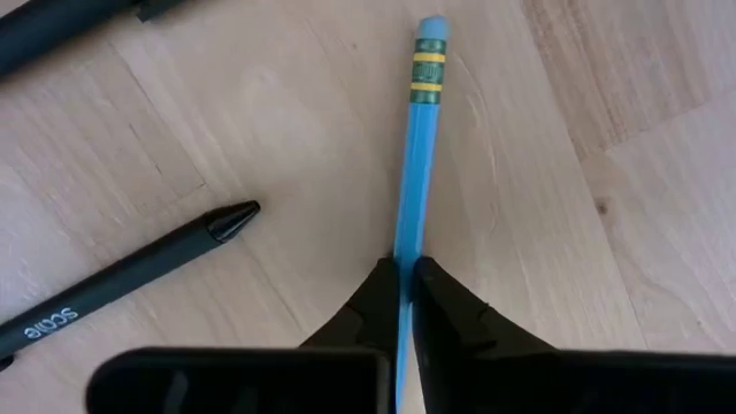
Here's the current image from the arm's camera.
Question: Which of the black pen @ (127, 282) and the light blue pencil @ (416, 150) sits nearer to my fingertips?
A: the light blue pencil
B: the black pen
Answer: A

